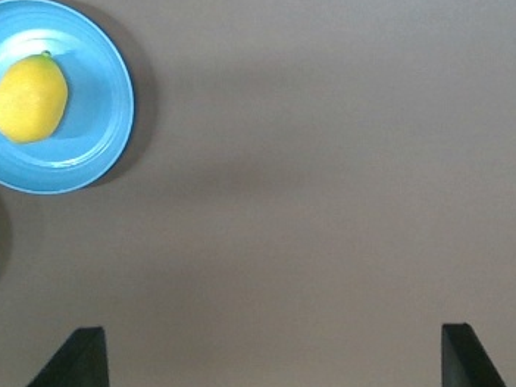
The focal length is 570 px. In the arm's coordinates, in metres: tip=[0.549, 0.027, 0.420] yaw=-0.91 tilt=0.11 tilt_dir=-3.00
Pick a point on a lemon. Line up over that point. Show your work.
Lemon: at (27, 108)
Going straight down, the gripper lands at: (321, 96)
Gap right in the picture ≈ -0.270 m
Gap up in the picture ≈ 0.003 m
Picture right, in the arm's axes = (cos(yaw), sin(yaw)) = (cos(-0.91), sin(-0.91)) = (0.614, -0.790)
Picture up, in the arm's axes = (-sin(yaw), cos(yaw)) = (0.790, 0.614)
Move = gap right × picture right + gap up × picture up = -0.270 × (0.614, -0.790) + 0.003 × (0.790, 0.614) = (-0.163, 0.215) m
New position = tip + move = (0.549, 0.027) + (-0.163, 0.215) = (0.386, 0.242) m
Distance to move = √((-0.163)² + 0.215²) = 0.270 m
Already lined up (within 0.02 m)? 0.270 ≥ 0.02, so no
